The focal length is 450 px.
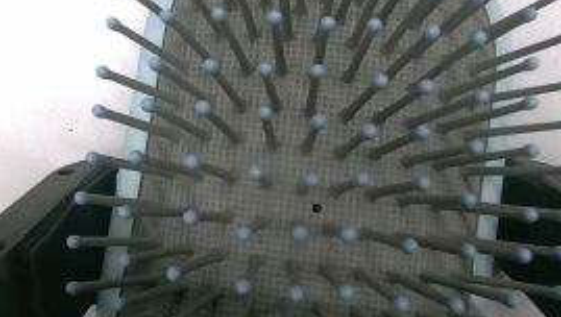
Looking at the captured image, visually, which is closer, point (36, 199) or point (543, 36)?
point (36, 199)

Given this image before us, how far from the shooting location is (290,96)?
0.09 m

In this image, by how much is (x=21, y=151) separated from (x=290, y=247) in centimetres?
6.4

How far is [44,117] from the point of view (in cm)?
10.0

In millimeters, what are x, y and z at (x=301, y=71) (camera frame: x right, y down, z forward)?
(4, -16, 85)

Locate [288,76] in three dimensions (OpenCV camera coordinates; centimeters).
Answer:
(0.1, -1.5, 8.5)

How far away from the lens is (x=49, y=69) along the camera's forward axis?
0.10 metres

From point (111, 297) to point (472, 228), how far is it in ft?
0.21

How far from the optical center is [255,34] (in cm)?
8.4

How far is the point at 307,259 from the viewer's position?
0.268 ft

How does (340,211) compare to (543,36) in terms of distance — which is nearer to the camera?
(340,211)

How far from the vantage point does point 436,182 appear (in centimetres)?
8.5

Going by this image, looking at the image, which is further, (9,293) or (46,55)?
(46,55)

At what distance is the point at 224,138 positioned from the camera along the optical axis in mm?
85

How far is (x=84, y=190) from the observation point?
72mm

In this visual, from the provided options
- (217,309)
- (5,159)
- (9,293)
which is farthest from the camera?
(5,159)

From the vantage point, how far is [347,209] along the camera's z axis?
84 mm

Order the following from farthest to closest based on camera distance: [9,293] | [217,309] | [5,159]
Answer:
[5,159]
[217,309]
[9,293]

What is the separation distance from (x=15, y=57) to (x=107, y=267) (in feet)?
0.19

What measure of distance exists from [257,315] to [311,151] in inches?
1.22

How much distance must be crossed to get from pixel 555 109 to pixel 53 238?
4.14 inches

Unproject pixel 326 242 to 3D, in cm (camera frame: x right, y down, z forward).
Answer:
(0.8, 1.5, 8.2)

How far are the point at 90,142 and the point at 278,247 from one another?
0.162ft
